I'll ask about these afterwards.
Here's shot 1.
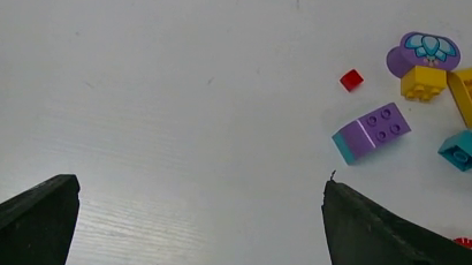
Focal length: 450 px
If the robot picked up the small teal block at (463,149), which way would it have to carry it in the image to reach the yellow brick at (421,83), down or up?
up
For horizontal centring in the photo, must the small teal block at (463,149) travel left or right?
left
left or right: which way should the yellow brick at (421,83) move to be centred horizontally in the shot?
left
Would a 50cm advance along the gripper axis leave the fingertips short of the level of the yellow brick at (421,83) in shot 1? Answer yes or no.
no
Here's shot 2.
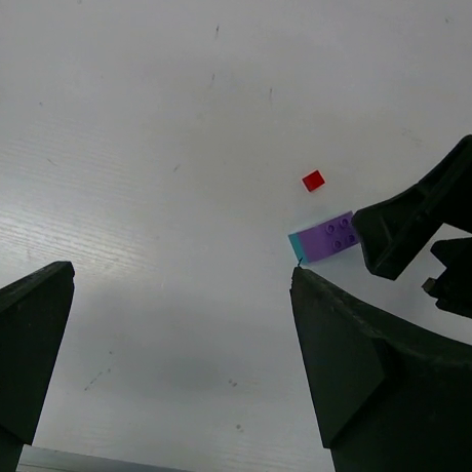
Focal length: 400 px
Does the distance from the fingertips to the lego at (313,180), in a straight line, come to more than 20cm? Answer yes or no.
yes
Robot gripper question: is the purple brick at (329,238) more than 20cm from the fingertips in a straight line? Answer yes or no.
yes
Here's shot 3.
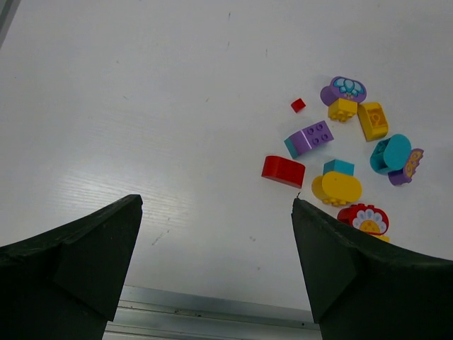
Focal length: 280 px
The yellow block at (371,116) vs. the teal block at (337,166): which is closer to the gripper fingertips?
the teal block
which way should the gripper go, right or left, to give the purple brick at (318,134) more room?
left
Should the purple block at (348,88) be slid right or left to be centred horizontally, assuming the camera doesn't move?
left
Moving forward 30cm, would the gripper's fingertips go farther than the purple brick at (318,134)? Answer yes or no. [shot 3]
yes
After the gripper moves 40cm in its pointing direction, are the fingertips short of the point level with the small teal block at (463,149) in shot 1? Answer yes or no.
no
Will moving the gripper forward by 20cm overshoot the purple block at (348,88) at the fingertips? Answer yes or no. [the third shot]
no
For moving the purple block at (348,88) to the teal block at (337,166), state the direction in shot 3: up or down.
down
